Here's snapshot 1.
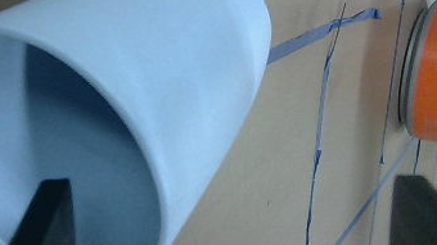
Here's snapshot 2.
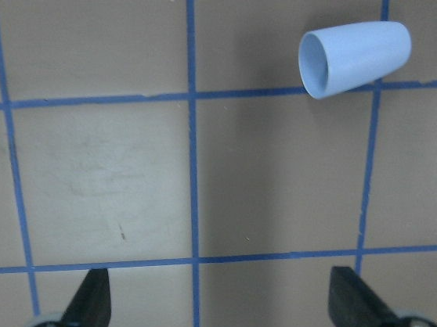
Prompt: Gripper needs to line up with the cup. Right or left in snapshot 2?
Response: right

